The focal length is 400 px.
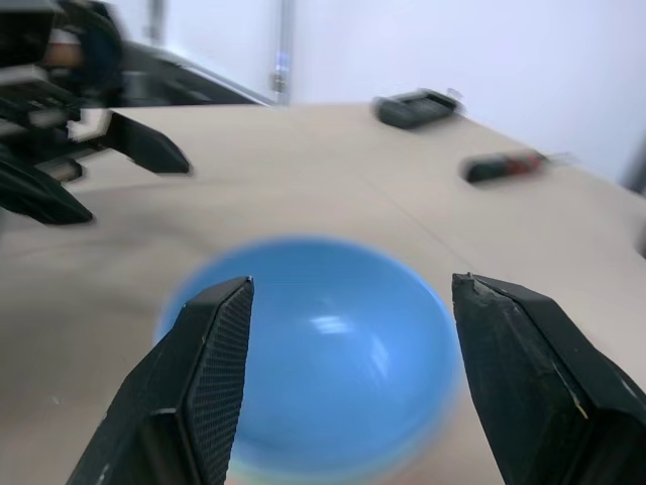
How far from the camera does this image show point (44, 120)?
8.77 inches

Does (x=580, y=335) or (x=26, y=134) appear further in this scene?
(x=26, y=134)

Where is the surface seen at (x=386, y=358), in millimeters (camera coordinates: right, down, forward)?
(41, 69, 235)

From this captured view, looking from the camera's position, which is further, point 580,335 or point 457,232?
point 457,232

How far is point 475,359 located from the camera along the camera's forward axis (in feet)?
0.283

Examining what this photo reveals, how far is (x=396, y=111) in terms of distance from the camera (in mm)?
719

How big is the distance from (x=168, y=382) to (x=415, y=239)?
37.0cm

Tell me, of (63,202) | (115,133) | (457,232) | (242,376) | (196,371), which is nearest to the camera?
(196,371)

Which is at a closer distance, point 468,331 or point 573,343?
point 573,343

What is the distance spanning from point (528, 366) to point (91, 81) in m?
0.271

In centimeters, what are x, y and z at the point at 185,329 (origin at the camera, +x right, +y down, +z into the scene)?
(-2.4, 1.6, 7.1)

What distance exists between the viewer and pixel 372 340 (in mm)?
248

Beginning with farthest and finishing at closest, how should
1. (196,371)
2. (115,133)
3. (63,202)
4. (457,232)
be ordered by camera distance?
(457,232) → (115,133) → (63,202) → (196,371)

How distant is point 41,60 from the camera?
209 mm

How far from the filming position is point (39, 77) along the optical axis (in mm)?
214

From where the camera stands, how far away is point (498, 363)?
2.94 inches

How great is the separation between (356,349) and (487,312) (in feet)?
0.573

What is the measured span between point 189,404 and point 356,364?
0.193 m

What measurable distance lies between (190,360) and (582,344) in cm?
6.4

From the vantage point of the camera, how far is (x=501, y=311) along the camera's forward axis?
0.075 m

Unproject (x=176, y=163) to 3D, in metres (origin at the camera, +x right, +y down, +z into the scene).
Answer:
(-0.094, -0.053, 0.266)

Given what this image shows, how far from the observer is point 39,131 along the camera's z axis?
0.728 feet
